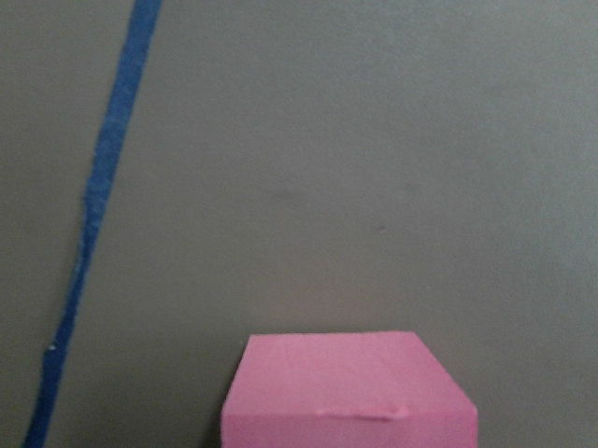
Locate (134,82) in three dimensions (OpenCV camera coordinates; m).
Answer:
(-0.064, -0.054, 0.166)

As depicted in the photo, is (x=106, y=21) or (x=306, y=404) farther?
(x=106, y=21)

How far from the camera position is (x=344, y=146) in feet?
0.551

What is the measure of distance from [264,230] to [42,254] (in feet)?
0.287

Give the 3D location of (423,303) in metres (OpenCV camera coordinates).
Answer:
(0.049, 0.032, 0.171)

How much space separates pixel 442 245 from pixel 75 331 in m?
0.149

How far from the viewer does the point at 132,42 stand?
0.542ft

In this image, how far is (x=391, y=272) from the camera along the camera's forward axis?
0.170m

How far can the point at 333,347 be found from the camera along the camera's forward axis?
15.3 cm

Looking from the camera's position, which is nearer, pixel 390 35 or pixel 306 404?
pixel 306 404

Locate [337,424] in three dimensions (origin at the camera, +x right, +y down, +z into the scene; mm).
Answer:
(9, 50, 106)

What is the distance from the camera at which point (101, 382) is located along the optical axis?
171mm

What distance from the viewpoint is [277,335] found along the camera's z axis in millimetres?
166

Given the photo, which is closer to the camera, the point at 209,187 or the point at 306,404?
the point at 306,404

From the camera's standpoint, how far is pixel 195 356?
0.171 meters

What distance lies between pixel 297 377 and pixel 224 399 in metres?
0.059

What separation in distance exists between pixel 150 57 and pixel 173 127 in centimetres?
2.8

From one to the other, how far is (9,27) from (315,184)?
132mm

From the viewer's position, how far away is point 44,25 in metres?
0.165

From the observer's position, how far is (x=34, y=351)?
170mm

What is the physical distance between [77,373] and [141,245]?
0.057 metres
